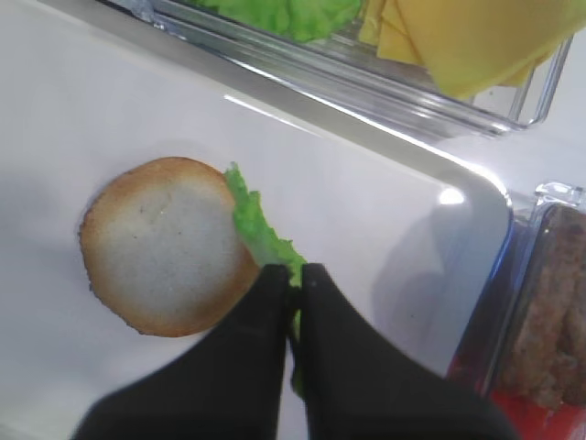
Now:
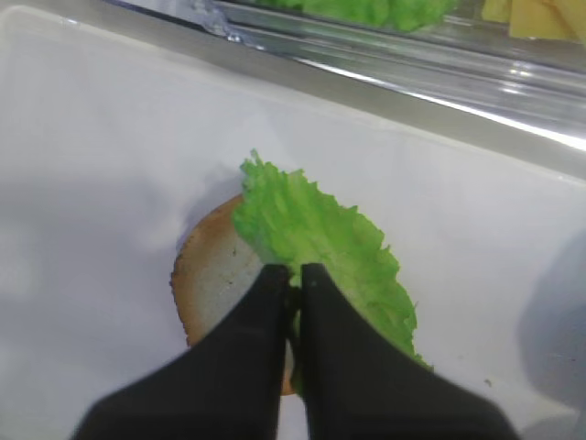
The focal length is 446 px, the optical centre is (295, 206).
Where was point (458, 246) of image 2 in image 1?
[334, 222]
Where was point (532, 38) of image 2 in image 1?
[393, 61]
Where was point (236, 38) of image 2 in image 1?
[161, 26]
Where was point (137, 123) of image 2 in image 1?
[60, 89]
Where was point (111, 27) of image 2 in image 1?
out of view
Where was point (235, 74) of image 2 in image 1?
[157, 58]
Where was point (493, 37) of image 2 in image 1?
[366, 56]
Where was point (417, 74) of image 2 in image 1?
[309, 78]
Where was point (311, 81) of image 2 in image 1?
[224, 72]
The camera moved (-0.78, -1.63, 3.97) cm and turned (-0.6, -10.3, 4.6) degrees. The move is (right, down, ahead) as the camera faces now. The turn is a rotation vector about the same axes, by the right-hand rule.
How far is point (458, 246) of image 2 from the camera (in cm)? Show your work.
Match in image 1: (334, 222)
Lens distortion: small
With the camera's turn undone = (334, 222) rotated by (0.6, 10.3, -4.6) degrees = (418, 211)
Parallax in x = 418 - 458 = -40 px
Pixels from centre = 418 - 295 = 123 px
Depth = (focal length * move right - pixels from centre * move ahead) / parallax = (446 * (-0.78) - 123 * 3.97) / (-40) = (-347.88 - 488.31) / (-40) = -836.19 / (-40) = 20.9 cm
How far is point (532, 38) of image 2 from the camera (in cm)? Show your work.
Match in image 1: (393, 61)
Lens distortion: small
With the camera's turn undone = (393, 61) rotated by (0.6, 10.3, -4.6) degrees = (469, 36)
Parallax in x = 469 - 532 = -63 px
Pixels from centre = 469 - 295 = 174 px
Depth = (focal length * move right - pixels from centre * move ahead) / parallax = (446 * (-0.78) - 174 * 3.97) / (-63) = (-347.88 - 690.78) / (-63) = -1038.66 / (-63) = 16.5 cm
